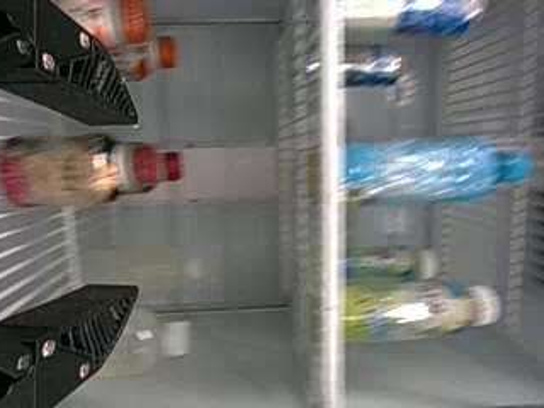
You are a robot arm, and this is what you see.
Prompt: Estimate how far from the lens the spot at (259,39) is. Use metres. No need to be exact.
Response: The spot at (259,39) sits about 0.59 m away.

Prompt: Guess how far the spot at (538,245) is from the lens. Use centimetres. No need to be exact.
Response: Estimated at 51 cm.

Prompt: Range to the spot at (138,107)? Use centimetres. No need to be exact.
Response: Roughly 60 cm from the viewpoint.

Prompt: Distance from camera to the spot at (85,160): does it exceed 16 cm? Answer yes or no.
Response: Yes.

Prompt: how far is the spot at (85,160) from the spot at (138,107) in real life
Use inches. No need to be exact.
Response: Close to 13 in.

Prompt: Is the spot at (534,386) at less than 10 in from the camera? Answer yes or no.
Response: No.

